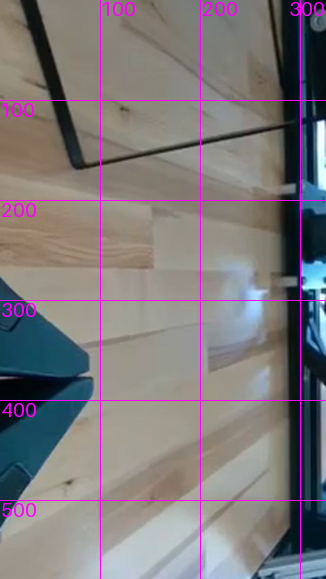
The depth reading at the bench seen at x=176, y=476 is 37.4 centimetres.
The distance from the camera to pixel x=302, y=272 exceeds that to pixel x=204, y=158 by 15.1 centimetres.
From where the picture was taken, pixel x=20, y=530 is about 24.2 centimetres away.
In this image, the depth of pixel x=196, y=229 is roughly 41.1 centimetres.
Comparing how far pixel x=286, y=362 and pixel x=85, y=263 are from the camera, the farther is pixel x=286, y=362.
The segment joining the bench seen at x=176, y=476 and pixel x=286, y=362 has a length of 26.8 centimetres.
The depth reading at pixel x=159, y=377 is 35.7 centimetres.
